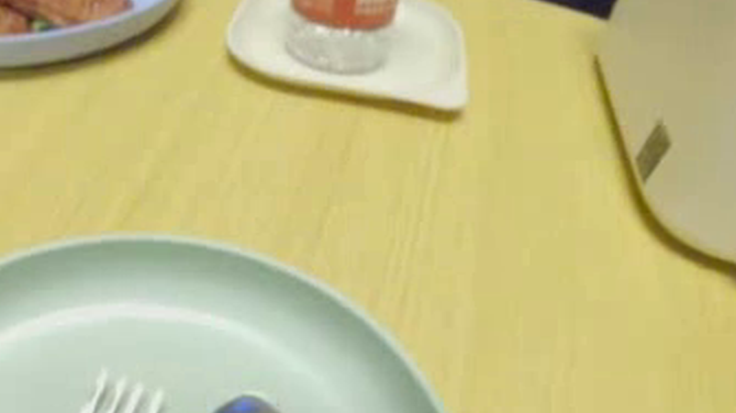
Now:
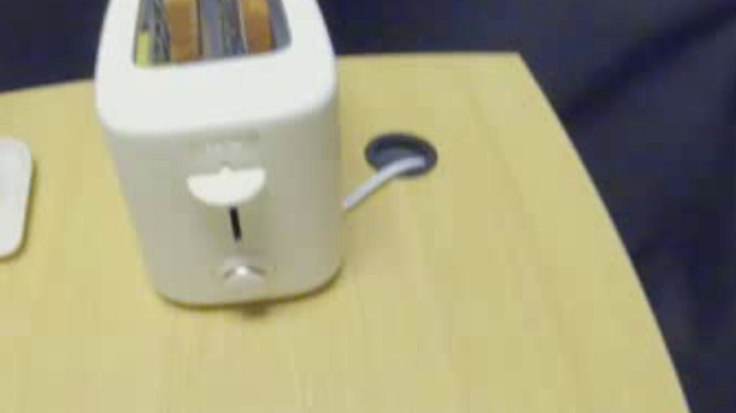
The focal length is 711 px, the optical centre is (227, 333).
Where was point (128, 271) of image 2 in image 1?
[607, 185]
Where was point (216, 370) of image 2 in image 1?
[718, 336]
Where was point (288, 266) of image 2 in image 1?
out of view
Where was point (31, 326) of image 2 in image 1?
[486, 206]
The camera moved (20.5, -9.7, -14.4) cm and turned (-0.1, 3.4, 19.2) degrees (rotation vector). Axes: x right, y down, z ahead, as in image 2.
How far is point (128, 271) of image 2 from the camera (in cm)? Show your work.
Same point in image 1: (607, 185)
Lens distortion: too large to triangulate
Depth by eye ≈ 48.2 cm
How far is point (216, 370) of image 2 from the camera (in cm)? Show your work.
Same point in image 1: (718, 336)
Lens distortion: too large to triangulate
Depth by eye ≈ 42.7 cm
